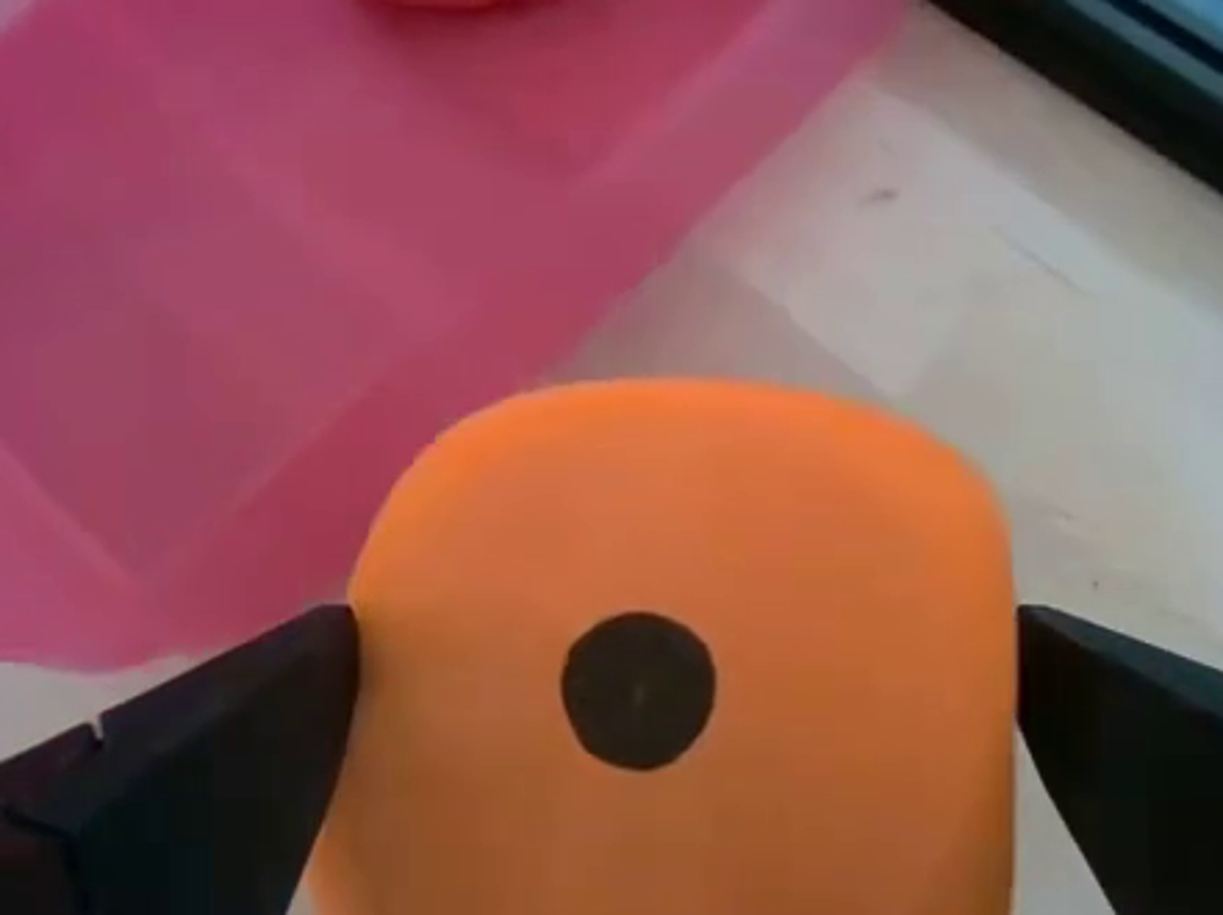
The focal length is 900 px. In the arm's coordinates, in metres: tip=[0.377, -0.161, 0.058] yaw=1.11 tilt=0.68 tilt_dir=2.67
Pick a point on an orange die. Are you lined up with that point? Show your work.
Orange die: at (683, 666)
Where the gripper would land if lowered straight down: (688, 659)
Offset right in the picture ≈ 0.000 m
Offset up in the picture ≈ -0.001 m
Picture right, in the arm's axes = (cos(yaw), sin(yaw)) = (cos(1.11), sin(1.11)) = (0.445, 0.896)
Picture up, in the arm's axes = (-sin(yaw), cos(yaw)) = (-0.896, 0.445)
Move = offset right · picture right + offset up · picture up = 0.000 · (0.445, 0.896) + (-0.001) · (-0.896, 0.445) = (0.001, 0.000) m
Target = tip + move = (0.377, -0.161) + (0.001, 0.000) = (0.378, -0.161) m
Length of the move = √(0.001² + 0.000²) = 0.001 m
Lined up (within 0.02 m)? 0.001 < 0.02, so yes
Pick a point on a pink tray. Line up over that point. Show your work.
Pink tray: at (256, 309)
Where the gripper would land if lowered straight down: (688, 659)
Offset right in the picture ≈ -0.089 m
Offset up in the picture ≈ 0.087 m
Picture right, in the arm's axes = (cos(yaw), sin(yaw)) = (cos(1.11), sin(1.11)) = (0.445, 0.896)
Picture up, in the arm's axes = (-sin(yaw), cos(yaw)) = (-0.896, 0.445)
Move = offset right · picture right + offset up · picture up = -0.089 · (0.445, 0.896) + 0.087 · (-0.896, 0.445) = (-0.118, -0.041) m
Target = tip + move = (0.377, -0.161) + (-0.118, -0.041) = (0.259, -0.202) m
Length of the move = √((-0.118)² + (-0.041)²) = 0.125 m
Lined up before moving (within 0.02 m)? 0.125 ≥ 0.02, so no
